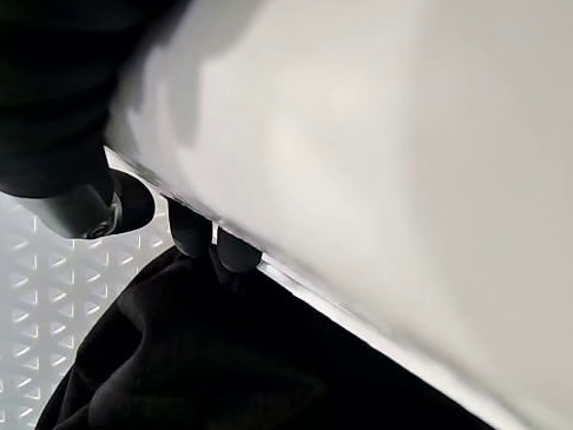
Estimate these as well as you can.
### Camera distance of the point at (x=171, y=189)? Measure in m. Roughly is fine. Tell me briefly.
The camera is separated from the point at (x=171, y=189) by 0.07 m.

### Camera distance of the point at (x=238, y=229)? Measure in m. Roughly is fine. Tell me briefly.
The camera is separated from the point at (x=238, y=229) by 0.07 m.

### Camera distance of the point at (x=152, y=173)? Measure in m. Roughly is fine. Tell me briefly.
The camera is separated from the point at (x=152, y=173) by 0.07 m.

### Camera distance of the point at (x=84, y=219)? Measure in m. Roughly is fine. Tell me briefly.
The camera is separated from the point at (x=84, y=219) by 0.07 m.

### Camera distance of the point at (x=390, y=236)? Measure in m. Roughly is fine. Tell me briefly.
The camera is separated from the point at (x=390, y=236) by 0.05 m.

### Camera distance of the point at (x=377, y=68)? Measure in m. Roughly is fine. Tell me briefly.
The camera is separated from the point at (x=377, y=68) by 0.04 m.

